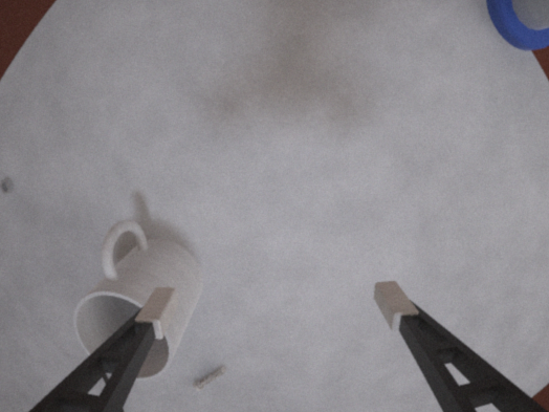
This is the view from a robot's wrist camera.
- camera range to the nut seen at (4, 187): 0.32 m
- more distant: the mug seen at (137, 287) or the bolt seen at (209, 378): The bolt
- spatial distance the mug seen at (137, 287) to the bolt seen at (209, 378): 0.19 m
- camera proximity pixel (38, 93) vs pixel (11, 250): Pixel (38, 93)
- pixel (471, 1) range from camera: 0.26 m
